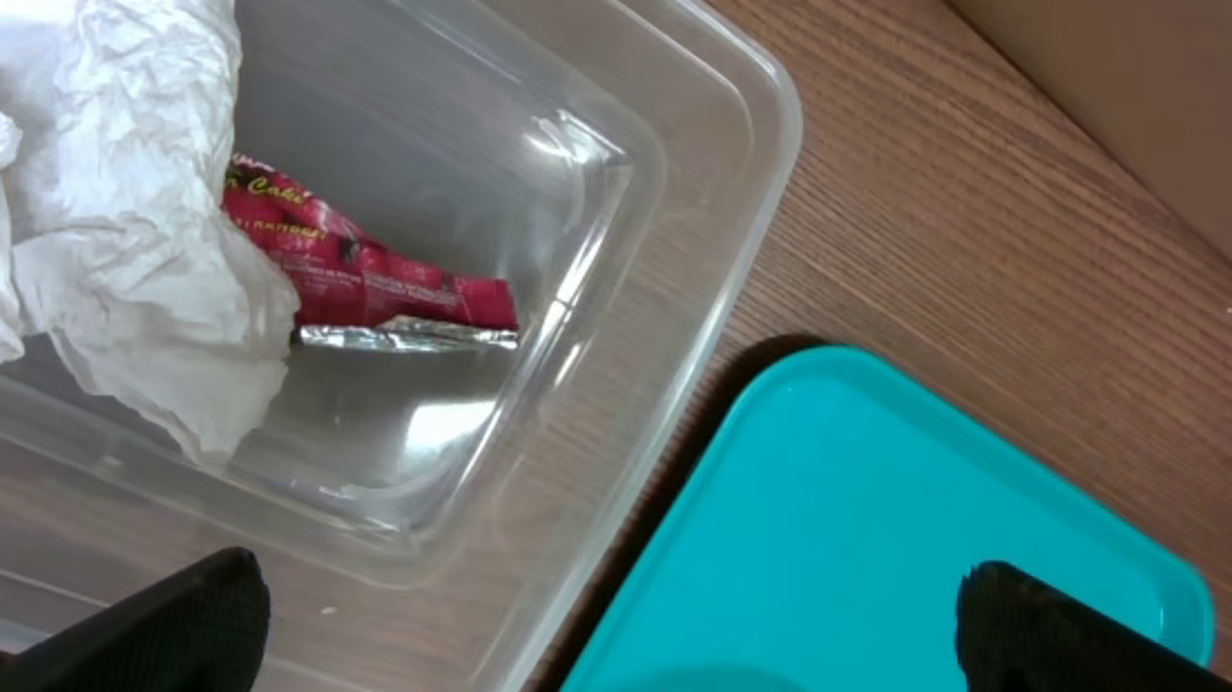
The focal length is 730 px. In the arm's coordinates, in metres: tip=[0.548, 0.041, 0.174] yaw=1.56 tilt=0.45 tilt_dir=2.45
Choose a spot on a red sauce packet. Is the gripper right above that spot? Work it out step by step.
Red sauce packet: at (382, 304)
Where the gripper would land: (472, 373)
Error right in the image: about -0.030 m
Error up in the image: about 0.028 m
Image right, in the arm's axes = (cos(yaw), sin(yaw)) = (cos(1.56), sin(1.56)) = (0.011, 1.000)
Image up, in the arm's axes = (-sin(yaw), cos(yaw)) = (-1.000, 0.011)
Move = error right * image right + error up * image up = -0.030 * (0.011, 1.000) + 0.028 * (-1.000, 0.011) = (-0.028, -0.030) m
New position = tip + move = (0.548, 0.041) + (-0.028, -0.030) = (0.520, 0.011) m
Distance to move = sqrt((-0.028)^2 + (-0.030)^2) = 0.041 m
Lined up (within 0.02 m)? 0.041 >= 0.02, so no
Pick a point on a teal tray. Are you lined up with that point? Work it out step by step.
Teal tray: at (775, 630)
Where the gripper would land: (472, 373)
Error right in the image: about 0.126 m
Error up in the image: about -0.116 m
Image right, in the arm's axes = (cos(yaw), sin(yaw)) = (cos(1.56), sin(1.56)) = (0.011, 1.000)
Image up, in the arm's axes = (-sin(yaw), cos(yaw)) = (-1.000, 0.011)
Move = error right * image right + error up * image up = 0.126 * (0.011, 1.000) + (-0.116) * (-1.000, 0.011) = (0.117, 0.125) m
New position = tip + move = (0.548, 0.041) + (0.117, 0.125) = (0.665, 0.166) m
Distance to move = sqrt(0.117^2 + 0.125^2) = 0.171 m
Lined up (within 0.02 m)? 0.171 >= 0.02, so no
